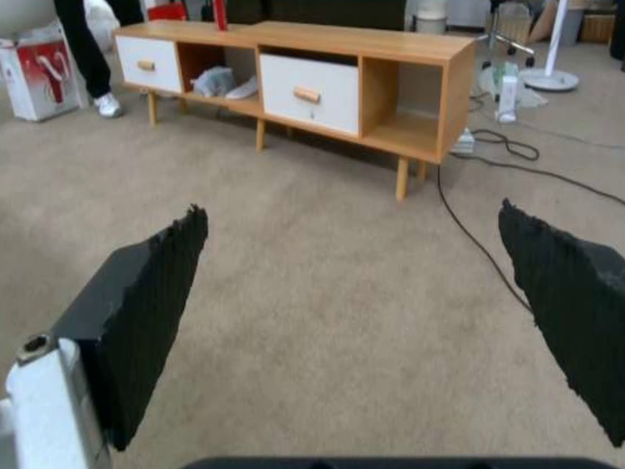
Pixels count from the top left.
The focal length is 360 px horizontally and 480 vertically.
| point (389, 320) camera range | 86 cm. |
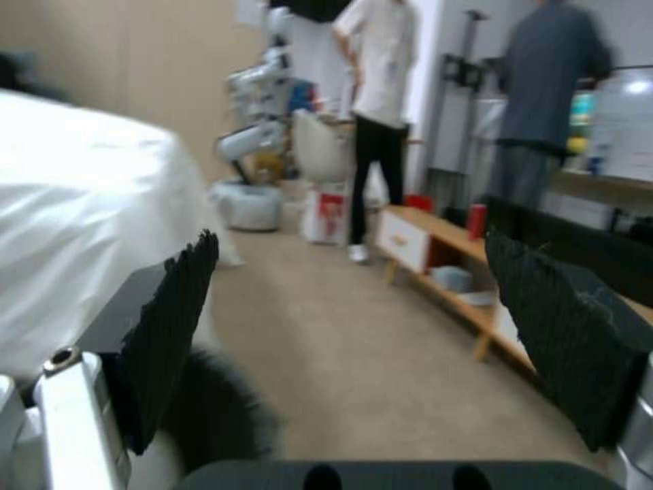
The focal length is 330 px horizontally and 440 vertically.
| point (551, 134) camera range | 178 cm. |
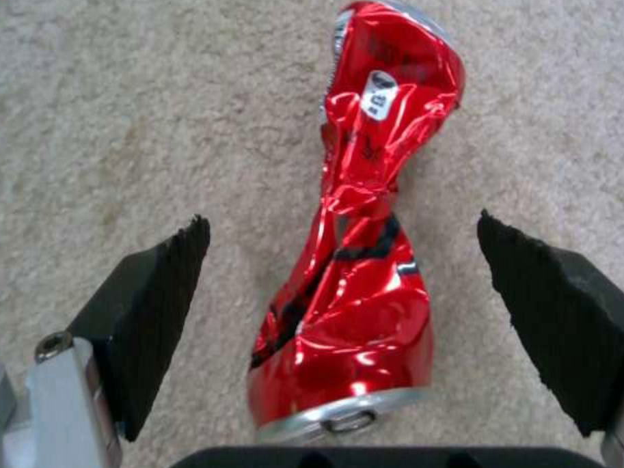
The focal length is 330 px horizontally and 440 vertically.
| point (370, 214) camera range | 12 cm. |
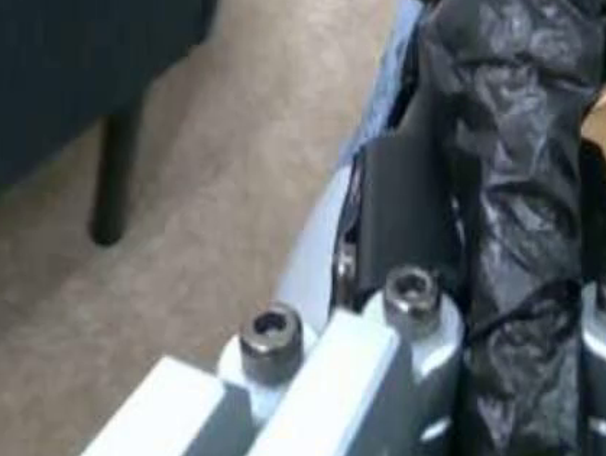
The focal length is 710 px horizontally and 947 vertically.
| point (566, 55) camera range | 10 cm. |
